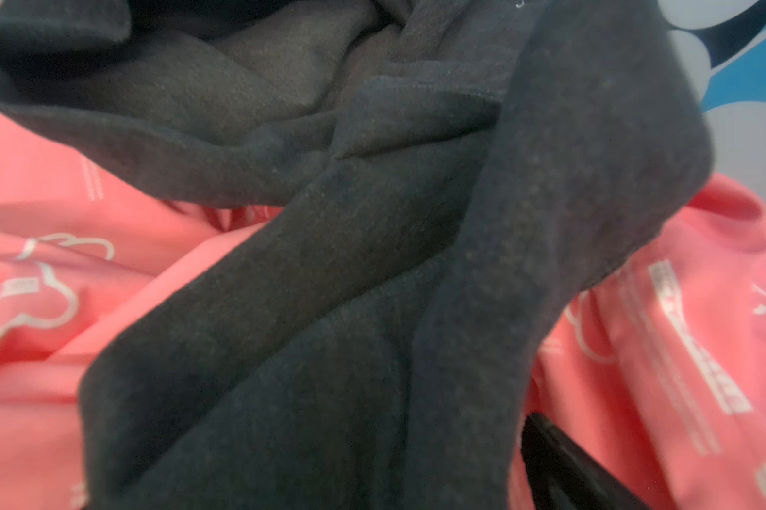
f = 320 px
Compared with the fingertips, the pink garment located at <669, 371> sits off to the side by 82 millimetres right.
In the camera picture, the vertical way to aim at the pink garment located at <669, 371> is up.
